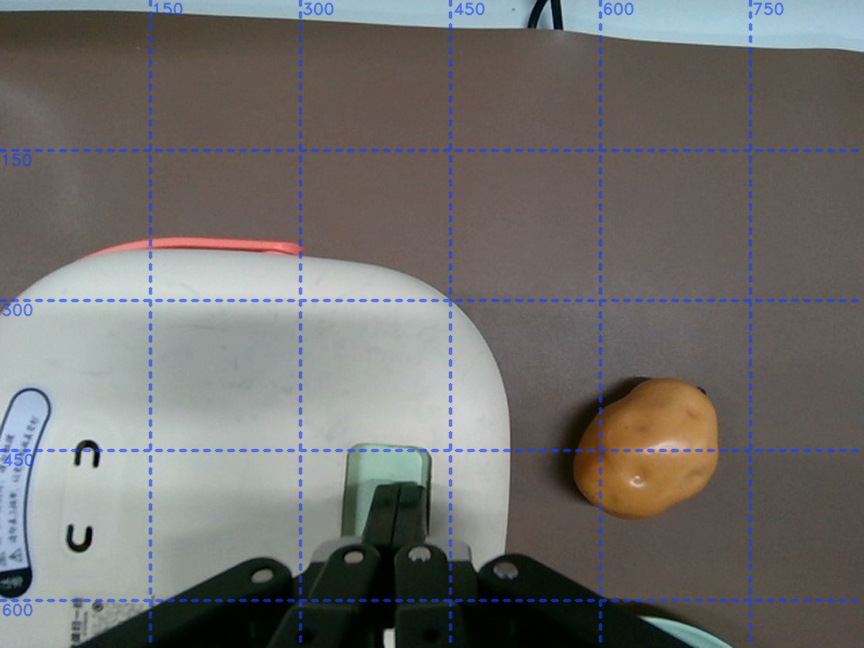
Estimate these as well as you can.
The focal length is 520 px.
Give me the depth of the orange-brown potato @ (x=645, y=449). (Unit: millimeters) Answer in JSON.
{"result_mm": 285}
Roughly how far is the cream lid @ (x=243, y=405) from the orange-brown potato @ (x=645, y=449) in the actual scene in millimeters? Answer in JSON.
{"result_mm": 219}
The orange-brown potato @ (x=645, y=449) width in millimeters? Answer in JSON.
{"result_mm": 90}
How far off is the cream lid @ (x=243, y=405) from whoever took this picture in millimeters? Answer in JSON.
{"result_mm": 159}
